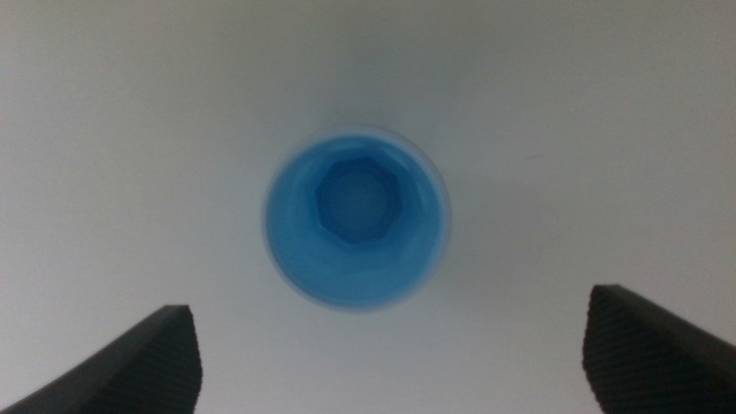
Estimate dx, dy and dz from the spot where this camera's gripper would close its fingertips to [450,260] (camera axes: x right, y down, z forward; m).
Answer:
(0.036, -0.002, 0.150)

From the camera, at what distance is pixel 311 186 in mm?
264

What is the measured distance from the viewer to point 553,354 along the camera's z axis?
27.4cm

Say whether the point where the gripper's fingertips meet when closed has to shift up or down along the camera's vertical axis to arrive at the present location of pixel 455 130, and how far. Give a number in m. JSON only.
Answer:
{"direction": "up", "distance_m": 0.068}

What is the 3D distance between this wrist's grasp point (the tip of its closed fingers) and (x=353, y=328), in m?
0.160

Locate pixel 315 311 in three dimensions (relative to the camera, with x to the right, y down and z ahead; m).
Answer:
(-0.031, 0.053, 0.274)

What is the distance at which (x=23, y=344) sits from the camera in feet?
0.915

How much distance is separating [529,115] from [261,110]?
0.439 feet

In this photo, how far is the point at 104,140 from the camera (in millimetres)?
266

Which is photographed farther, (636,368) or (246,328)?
(246,328)

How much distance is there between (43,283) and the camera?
275 mm

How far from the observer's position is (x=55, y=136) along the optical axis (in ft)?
0.878

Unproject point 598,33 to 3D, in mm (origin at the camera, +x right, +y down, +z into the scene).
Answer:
(110, -86, 255)

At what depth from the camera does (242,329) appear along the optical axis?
0.275 m

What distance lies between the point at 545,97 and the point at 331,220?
0.123 meters

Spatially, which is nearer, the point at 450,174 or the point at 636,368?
the point at 636,368

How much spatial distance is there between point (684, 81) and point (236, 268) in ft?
0.798

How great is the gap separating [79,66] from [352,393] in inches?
8.64

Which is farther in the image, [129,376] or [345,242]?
[345,242]

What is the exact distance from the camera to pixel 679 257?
0.872 feet

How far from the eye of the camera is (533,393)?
0.909ft

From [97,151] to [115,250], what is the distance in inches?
2.03

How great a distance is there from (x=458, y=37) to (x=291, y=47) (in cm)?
8.2

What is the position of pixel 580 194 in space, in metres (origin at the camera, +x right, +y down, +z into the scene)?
(0.104, -0.007, 0.263)

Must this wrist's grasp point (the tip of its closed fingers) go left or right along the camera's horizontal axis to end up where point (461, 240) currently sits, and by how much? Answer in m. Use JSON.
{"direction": "right", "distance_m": 0.042}
